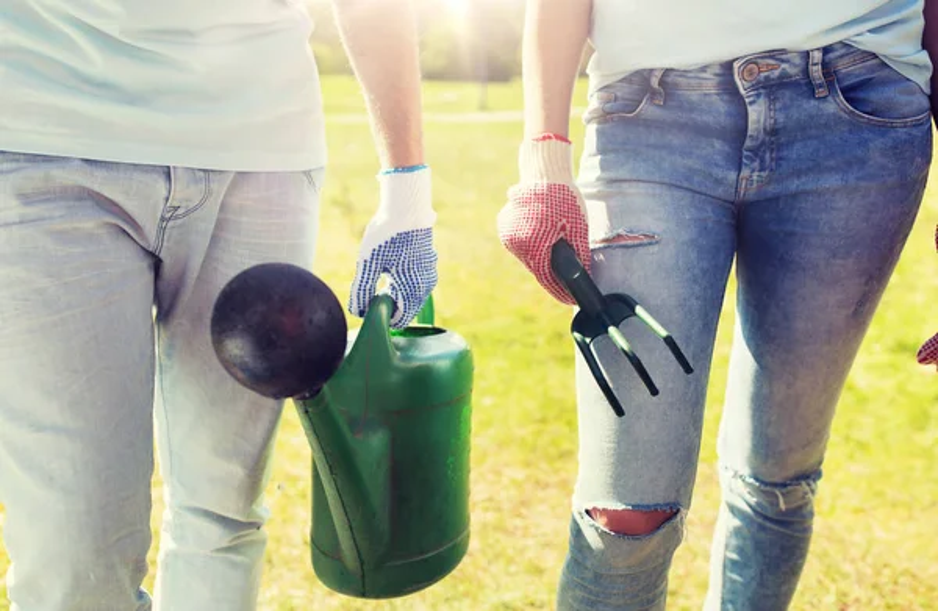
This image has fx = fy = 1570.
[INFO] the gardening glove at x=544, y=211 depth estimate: 1.57m
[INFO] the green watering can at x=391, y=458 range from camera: 1.61m
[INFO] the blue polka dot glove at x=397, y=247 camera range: 1.71m
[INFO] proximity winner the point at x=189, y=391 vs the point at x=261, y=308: The point at x=261, y=308
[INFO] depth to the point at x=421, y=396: 1.63m
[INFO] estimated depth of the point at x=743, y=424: 1.75m
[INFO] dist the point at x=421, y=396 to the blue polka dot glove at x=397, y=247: 0.18m
